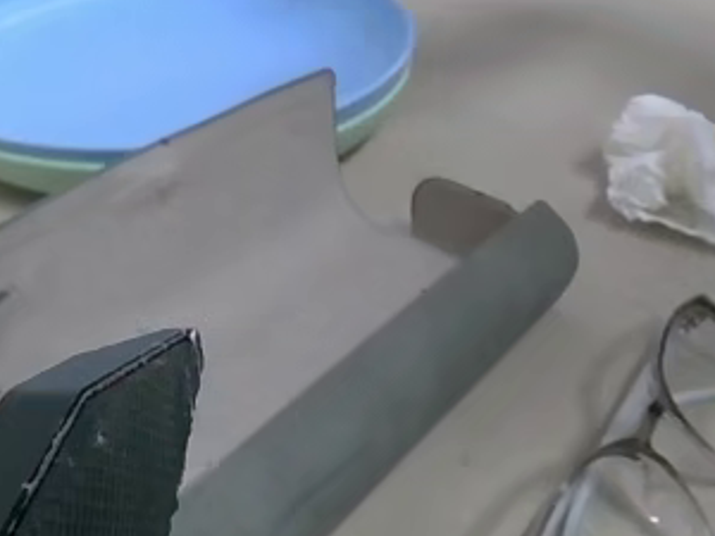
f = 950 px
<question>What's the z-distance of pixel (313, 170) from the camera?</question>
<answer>Close to 30.3 cm.</answer>
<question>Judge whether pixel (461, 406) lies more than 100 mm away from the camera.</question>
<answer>Yes</answer>
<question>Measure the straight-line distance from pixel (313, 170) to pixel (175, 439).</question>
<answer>About 21.4 cm apart.</answer>
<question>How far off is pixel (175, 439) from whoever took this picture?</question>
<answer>Depth: 9.5 cm.</answer>
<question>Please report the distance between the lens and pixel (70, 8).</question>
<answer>Somewhere near 42.4 cm.</answer>
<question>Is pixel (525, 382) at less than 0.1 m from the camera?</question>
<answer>No</answer>
